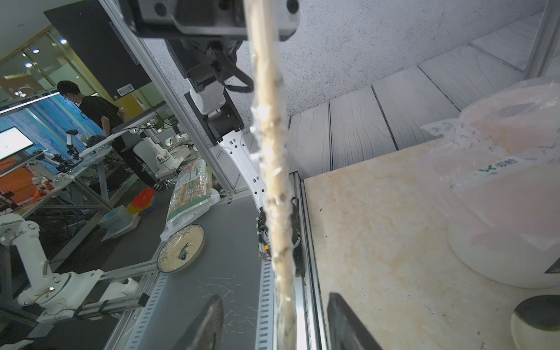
the pinkish bag at (509, 212) side relative to gripper (left/right): Right
distance camera to the pinkish bag at (509, 212): 0.229m
